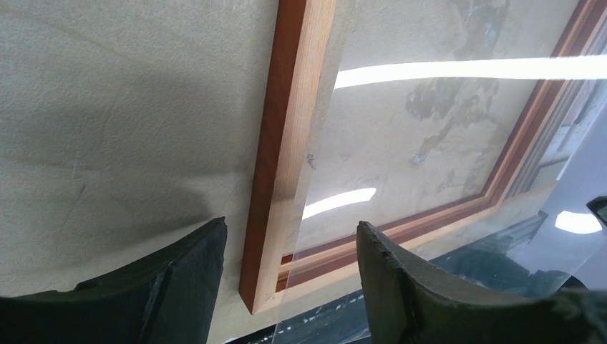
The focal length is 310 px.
Operator: Could you figure out which of the spot at pixel <344, 178> and the spot at pixel <32, 118> is farther away?
Robot: The spot at pixel <344, 178>.
Operator: Could you figure out which of the spot at pixel <244, 96> and the spot at pixel <395, 293> is farther away?
Robot: The spot at pixel <244, 96>.
Operator: Could you figure out which of the spot at pixel <320, 224> and the spot at pixel <342, 296> is farther away?
Robot: The spot at pixel <342, 296>.
Operator: From this vantage point, how far off is the spot at pixel <264, 249>? In m, please.
Robot: 0.163 m.
Operator: Measure the spot at pixel <395, 293> to the spot at pixel <32, 118>, straight line. In m, please.
Robot: 0.123 m.
Operator: How far is it from the spot at pixel <320, 224> over to the spot at pixel <264, 249>? In m, please.
Robot: 0.058 m.
